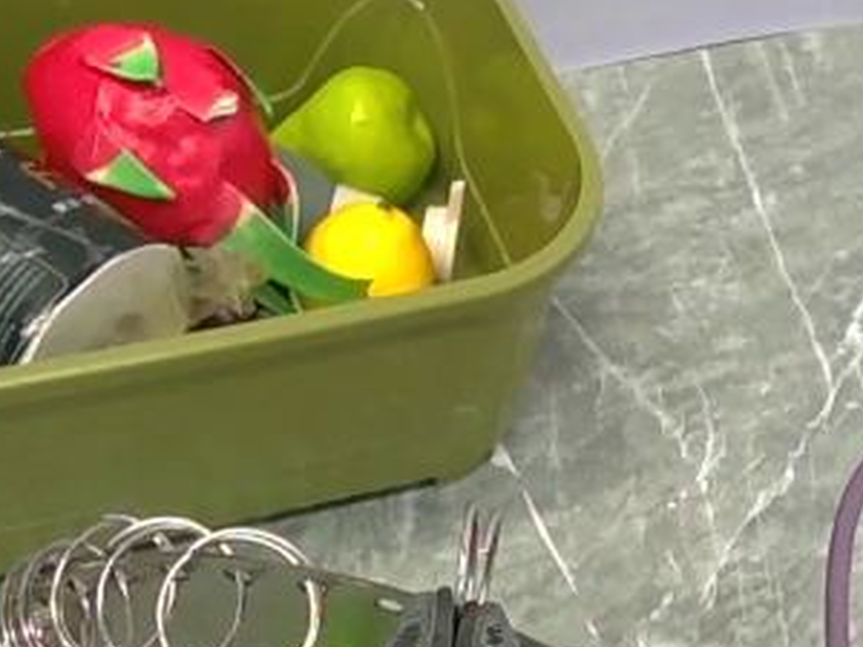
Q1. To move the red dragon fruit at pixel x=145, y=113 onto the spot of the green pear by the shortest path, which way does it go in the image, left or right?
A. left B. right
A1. B

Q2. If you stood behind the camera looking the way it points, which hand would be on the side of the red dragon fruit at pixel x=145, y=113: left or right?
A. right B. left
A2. B

